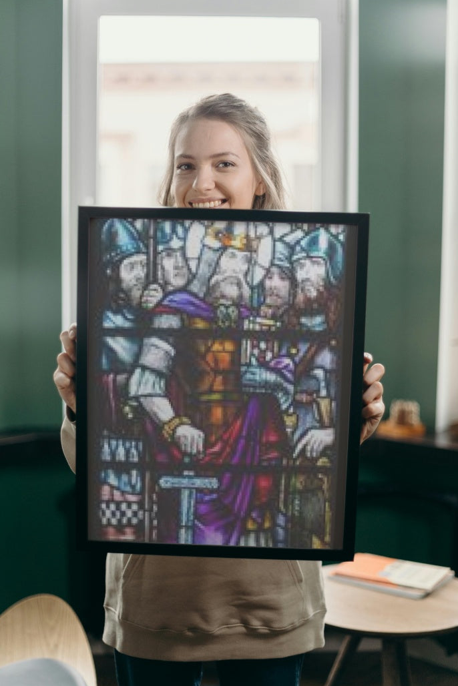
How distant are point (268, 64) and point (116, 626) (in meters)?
2.07

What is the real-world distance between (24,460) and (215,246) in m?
1.78

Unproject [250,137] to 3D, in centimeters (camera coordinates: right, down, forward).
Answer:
(3, -32, 113)

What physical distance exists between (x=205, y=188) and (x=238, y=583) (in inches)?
22.4

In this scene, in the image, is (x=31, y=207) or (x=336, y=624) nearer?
(x=336, y=624)

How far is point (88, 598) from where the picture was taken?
8.16 ft

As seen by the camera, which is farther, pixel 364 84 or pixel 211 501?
pixel 364 84

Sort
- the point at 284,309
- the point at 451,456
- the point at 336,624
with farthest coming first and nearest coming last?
the point at 451,456 > the point at 336,624 > the point at 284,309

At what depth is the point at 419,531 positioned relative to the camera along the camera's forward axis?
2479 millimetres

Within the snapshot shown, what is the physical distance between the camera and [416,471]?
2.46 metres

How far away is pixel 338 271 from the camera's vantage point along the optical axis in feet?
2.89

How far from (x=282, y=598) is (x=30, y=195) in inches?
74.0

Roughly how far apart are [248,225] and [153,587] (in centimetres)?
53

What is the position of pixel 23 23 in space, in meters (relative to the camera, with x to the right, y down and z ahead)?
(-0.70, -1.09, 2.46)

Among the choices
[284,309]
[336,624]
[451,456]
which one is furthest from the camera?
[451,456]

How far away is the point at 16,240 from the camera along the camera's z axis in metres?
2.51

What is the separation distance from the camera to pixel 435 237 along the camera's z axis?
98.8 inches

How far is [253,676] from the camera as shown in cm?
101

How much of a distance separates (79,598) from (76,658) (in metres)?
1.77

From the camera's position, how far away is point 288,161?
102 inches

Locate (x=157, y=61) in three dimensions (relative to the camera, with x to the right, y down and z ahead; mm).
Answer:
(-253, -994, 2545)

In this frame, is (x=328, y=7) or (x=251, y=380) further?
(x=328, y=7)

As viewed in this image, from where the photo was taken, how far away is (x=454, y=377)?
2571 mm
